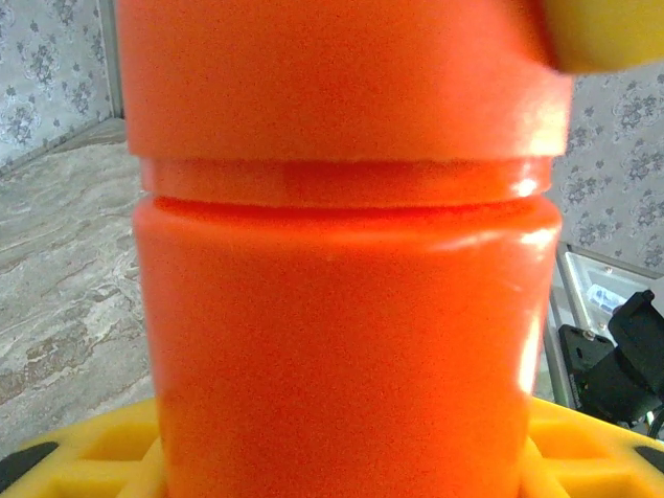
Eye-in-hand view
Which of the bottle at (342, 312) or the point at (60, 220) is the shorter distance from the camera? Reply in plain English. The bottle at (342, 312) is closest.
Where along the depth axis is the point at (50, 413), counting from the camera? Answer in m. Roughly is fine. Reply in plain English. It's 0.32 m away.
Give me the direct distance from the point at (60, 310) to the bottle at (342, 312). Answer in m. Roughly is fine. Reply in plain English. About 0.44 m.
The point at (78, 132) and the point at (60, 310): which is further from the camera? Reply in plain English. The farther one is the point at (78, 132).
How far apart are the point at (642, 289) and the point at (31, 52) in real space, point to point? Answer in m. Roughly is fine. Reply in plain English. Around 0.94 m.
